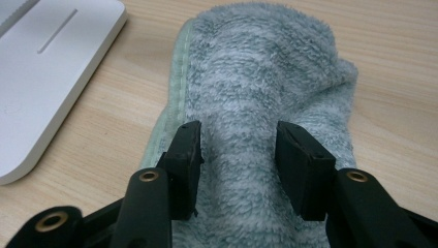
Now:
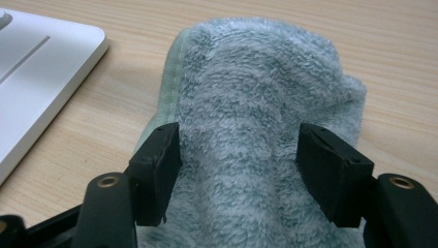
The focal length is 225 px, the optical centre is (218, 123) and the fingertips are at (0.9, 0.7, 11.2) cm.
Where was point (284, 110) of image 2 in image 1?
[282, 92]
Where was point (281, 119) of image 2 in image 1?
[280, 101]
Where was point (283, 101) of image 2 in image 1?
[282, 84]
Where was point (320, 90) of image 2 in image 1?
[317, 74]
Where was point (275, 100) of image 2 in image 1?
[275, 83]
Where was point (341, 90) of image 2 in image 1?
[336, 74]
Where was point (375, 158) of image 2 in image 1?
[371, 133]
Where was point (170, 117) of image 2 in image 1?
[181, 103]
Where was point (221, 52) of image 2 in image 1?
[223, 38]
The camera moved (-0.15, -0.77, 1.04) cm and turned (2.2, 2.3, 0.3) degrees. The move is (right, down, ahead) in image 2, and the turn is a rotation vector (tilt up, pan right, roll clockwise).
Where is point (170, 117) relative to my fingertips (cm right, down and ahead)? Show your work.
Match in image 1: (181, 103)
Lens distortion: small
Without the rotation = (181, 103) rotated by (-2.2, -2.3, -0.3) degrees = (172, 112)
Parallax in y = 112 - 117 = -5 px, too small to triangulate
Depth by eye: about 11.2 cm
Right of the camera = (x - centre x) * depth / focal length = (170 - 218) * 11.2 / 225 = -2.4 cm
Down from the camera = (y - centre y) * depth / focal length = (117 - 123) * 11.2 / 225 = -0.3 cm
Offset = (right, down, depth) - fingertips = (-2.4, -0.3, 11.2) - (0.9, 0.7, 11.2) = (-3.3, -1.0, 0.0) cm
Would the fingertips close on that exact spot? maybe
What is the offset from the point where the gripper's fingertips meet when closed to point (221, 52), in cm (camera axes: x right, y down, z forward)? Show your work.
Match in image 1: (223, 38)
Lens distortion: small
Without the rotation = (223, 38) rotated by (-2.2, -2.3, -0.3) degrees = (214, 48)
Parallax in x = 214 - 221 = -7 px, too small to triangulate
Depth by eye: about 10.1 cm
Right of the camera = (x - centre x) * depth / focal length = (221 - 218) * 10.1 / 225 = 0.1 cm
Down from the camera = (y - centre y) * depth / focal length = (52 - 123) * 10.1 / 225 = -3.2 cm
Offset = (right, down, depth) - fingertips = (0.1, -3.2, 10.1) - (0.9, 0.7, 11.2) = (-0.8, -3.9, -1.1) cm
Would the fingertips close on that exact spot? no
